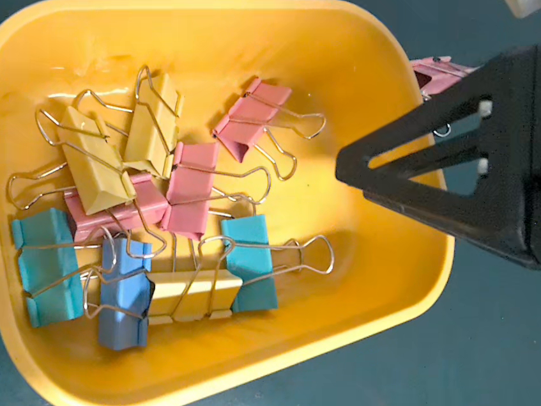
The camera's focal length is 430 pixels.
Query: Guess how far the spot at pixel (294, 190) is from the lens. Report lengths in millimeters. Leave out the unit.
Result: 298
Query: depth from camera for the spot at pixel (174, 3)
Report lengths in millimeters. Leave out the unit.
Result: 195
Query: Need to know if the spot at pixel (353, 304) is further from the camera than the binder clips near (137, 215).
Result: Yep.
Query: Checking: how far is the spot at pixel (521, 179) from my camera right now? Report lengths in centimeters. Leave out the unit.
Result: 18
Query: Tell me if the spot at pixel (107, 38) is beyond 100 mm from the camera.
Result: Yep.
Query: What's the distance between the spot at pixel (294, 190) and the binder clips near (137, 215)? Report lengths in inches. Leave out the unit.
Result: 5
